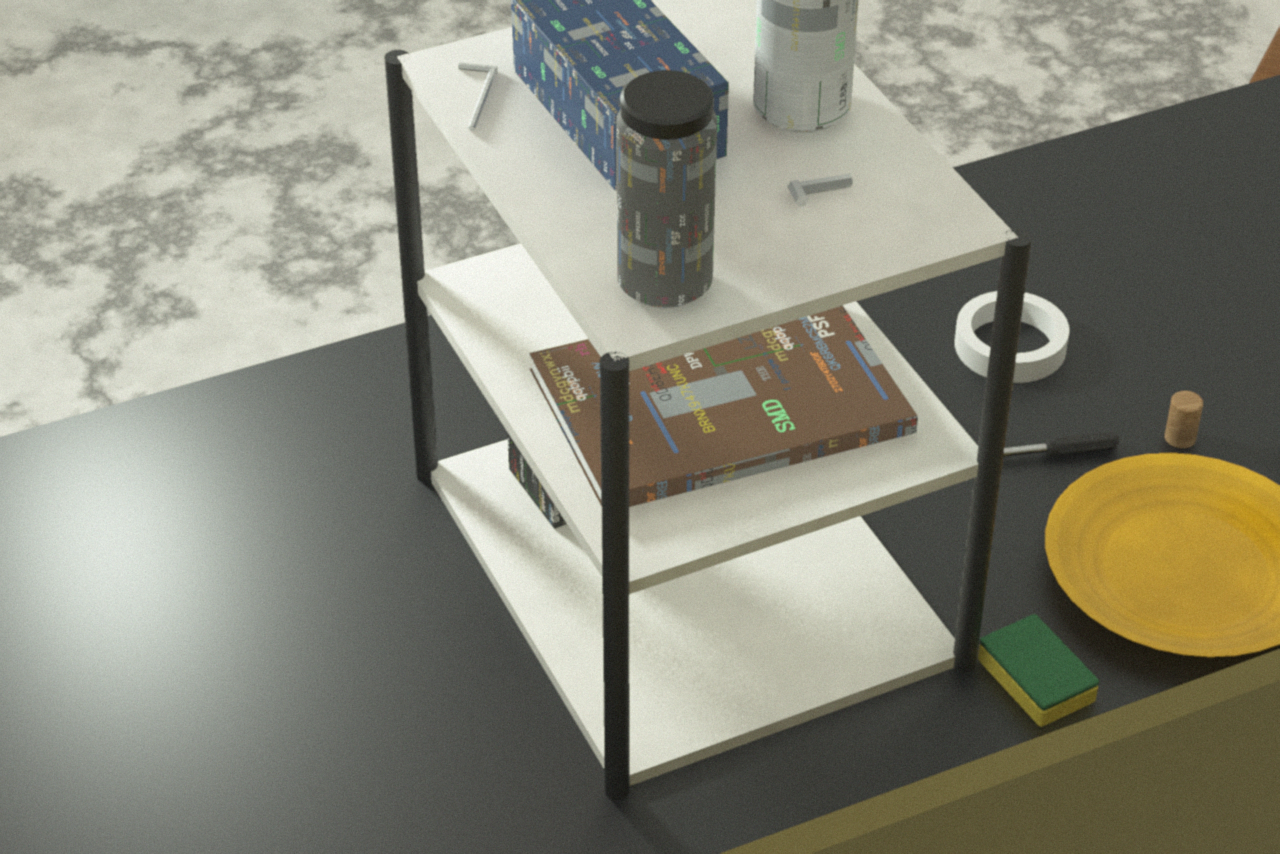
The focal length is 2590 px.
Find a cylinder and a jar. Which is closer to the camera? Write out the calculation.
Cylinder: at (1183, 419), depth ≈ 223.1 cm
Jar: at (666, 188), depth ≈ 164.5 cm
Compare the depths: 164.5 < 223.1
Answer: jar
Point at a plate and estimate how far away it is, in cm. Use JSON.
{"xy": [1173, 552], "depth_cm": 215.4}
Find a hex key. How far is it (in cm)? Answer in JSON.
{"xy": [817, 187], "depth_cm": 180.8}
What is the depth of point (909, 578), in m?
2.136
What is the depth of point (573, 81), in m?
1.820
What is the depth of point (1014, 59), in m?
4.301
